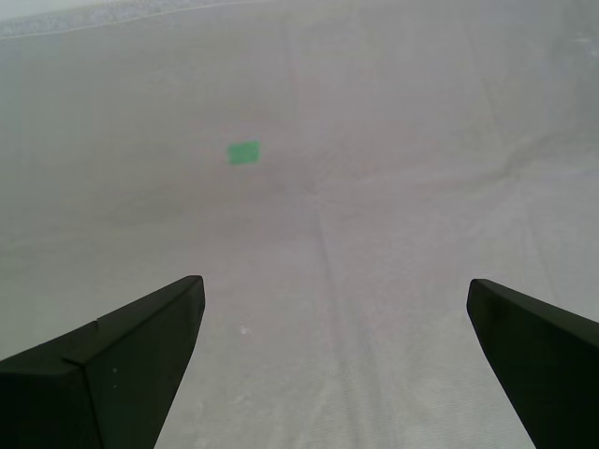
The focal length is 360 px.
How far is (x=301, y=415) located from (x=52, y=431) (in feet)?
0.806

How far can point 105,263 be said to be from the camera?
30.3 cm

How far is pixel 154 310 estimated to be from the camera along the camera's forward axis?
0.079 meters

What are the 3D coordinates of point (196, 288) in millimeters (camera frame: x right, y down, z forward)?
(-30, 17, 99)

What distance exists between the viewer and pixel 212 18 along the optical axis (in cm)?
37.3

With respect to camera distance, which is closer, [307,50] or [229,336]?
[229,336]

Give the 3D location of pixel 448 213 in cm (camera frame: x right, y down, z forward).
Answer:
(12.2, -1.1, 30.9)

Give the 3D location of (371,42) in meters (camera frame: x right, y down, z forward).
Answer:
(0.066, -0.184, 0.361)

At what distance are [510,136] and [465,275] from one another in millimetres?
140

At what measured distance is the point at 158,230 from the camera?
30.9cm

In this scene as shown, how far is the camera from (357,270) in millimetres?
296

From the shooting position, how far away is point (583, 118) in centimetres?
33.4

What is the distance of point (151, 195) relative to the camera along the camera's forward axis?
1.045 ft

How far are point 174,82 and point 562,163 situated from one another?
1.210 feet

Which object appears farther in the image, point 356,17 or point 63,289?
point 356,17

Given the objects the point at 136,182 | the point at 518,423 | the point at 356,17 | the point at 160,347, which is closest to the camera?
the point at 160,347

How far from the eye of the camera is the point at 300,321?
28.6cm

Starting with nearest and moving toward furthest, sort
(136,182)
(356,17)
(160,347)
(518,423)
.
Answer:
(160,347) < (518,423) < (136,182) < (356,17)

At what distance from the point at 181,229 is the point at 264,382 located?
0.466ft

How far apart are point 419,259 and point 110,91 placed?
33.0cm

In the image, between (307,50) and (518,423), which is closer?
(518,423)

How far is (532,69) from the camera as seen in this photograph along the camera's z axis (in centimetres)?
35.0

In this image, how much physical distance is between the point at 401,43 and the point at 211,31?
0.192 metres
